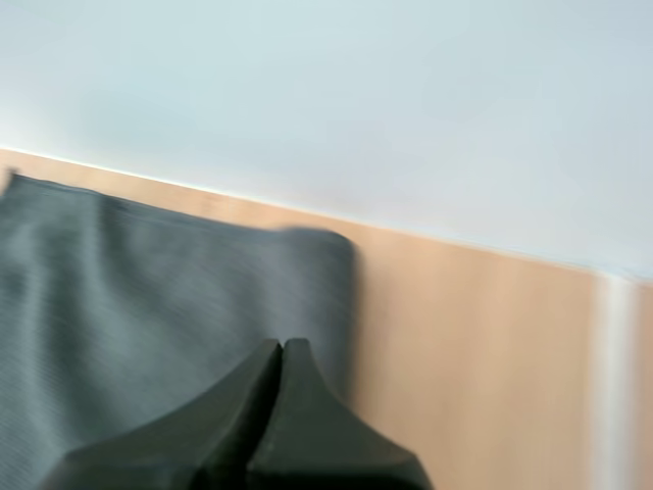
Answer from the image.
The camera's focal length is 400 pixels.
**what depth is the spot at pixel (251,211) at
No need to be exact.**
Approximately 29 cm

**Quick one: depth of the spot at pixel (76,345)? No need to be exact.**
Approximately 25 cm

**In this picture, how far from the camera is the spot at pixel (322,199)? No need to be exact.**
Approximately 27 cm

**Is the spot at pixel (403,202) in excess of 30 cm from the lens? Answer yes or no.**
No

